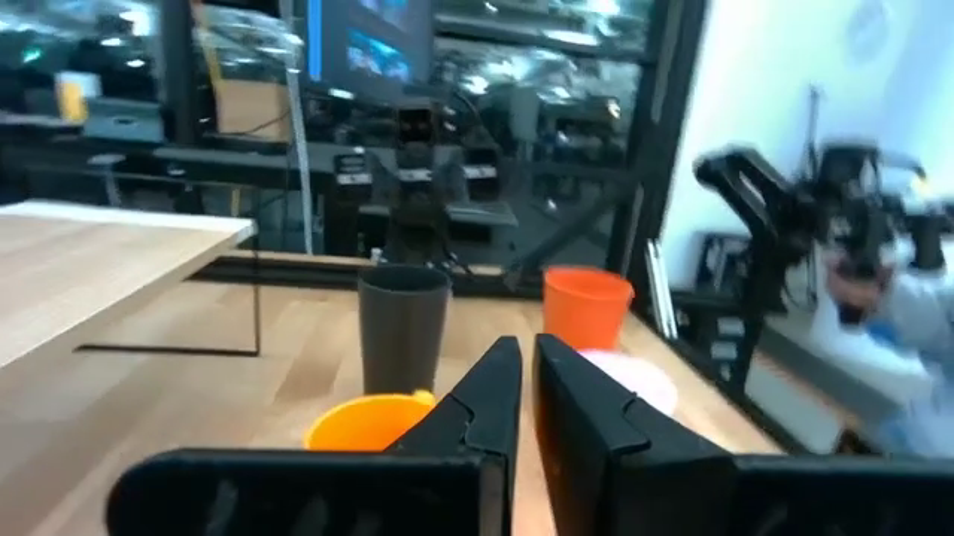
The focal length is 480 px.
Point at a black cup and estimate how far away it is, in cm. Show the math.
Location: (395, 352)
Edges: (361, 329), (443, 329)
Size in pixels = 443 − 361 = 82 px
Actual size ≈ 6.7 cm
Distance = focal length × actual size / size in pixels = 480 × 6.7 / 82 = 39.2 cm
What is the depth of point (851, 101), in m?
1.805
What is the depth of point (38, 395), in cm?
40.8
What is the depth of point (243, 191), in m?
1.150
